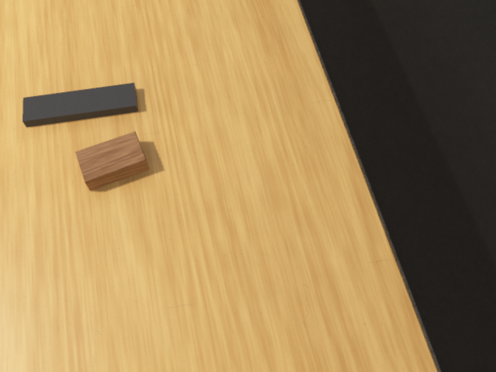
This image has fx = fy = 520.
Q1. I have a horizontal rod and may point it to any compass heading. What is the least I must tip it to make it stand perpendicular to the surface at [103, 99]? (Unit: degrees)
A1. 90 degrees

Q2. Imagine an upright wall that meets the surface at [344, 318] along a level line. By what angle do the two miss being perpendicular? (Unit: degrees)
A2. 0 degrees

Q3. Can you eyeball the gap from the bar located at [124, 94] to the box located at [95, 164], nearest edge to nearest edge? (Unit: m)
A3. 0.04 meters

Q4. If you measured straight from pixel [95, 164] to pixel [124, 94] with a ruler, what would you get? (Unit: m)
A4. 0.09 meters

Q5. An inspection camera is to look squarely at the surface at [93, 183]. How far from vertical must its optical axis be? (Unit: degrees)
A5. 89 degrees

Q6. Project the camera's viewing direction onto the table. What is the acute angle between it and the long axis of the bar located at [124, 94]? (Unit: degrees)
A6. 80 degrees

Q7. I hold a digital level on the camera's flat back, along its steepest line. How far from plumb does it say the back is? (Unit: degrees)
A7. 63 degrees

